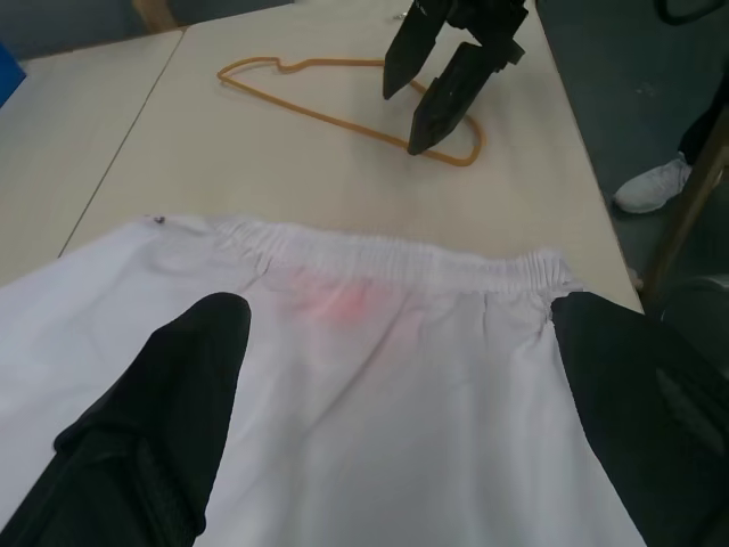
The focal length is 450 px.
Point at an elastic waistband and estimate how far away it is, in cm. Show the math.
Position in the image: (330, 253)
Edges: (226, 240), (571, 277)
Size in pixels = √((571 − 226)² + (277 − 240)²) = 347 px
Actual size ≈ 20.1 cm
Depth = focal length × actual size ÷ size in pixels = 450 × 20.1 ÷ 347 = 26.1 cm
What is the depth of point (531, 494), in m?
0.175
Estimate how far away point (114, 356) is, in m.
0.243
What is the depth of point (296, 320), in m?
0.238
